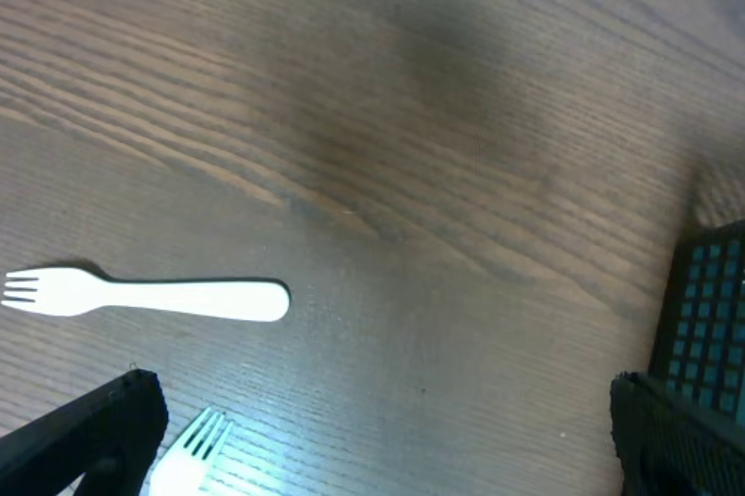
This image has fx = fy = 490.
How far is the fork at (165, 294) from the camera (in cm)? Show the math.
Actual span ~ 16.1 cm
Opposite edges: (5, 291), (289, 297)
Span in pixels = sqrt((289 - 5)**2 + (297 - 291)**2) = 284 px
Depth = focal length * actual span / span in pixels = 490 * 16.1 / 284 = 27.8 cm
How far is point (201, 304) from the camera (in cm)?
28.5
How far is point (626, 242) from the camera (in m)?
0.325
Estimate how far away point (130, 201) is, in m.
0.289
